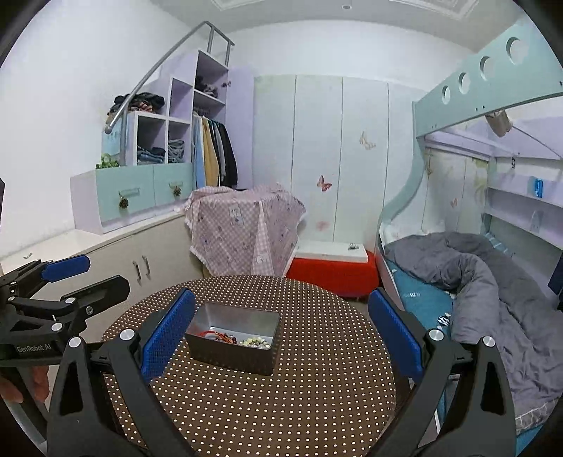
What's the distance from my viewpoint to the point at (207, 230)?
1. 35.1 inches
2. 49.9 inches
2
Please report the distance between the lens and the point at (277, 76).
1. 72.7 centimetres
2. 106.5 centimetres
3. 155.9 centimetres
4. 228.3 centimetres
3
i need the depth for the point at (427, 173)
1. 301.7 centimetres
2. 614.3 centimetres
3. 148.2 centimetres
3
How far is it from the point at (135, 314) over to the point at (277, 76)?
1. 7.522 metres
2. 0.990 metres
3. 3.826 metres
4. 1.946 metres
4
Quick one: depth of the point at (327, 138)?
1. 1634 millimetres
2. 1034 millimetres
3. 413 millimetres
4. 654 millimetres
1
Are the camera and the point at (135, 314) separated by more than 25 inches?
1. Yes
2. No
2
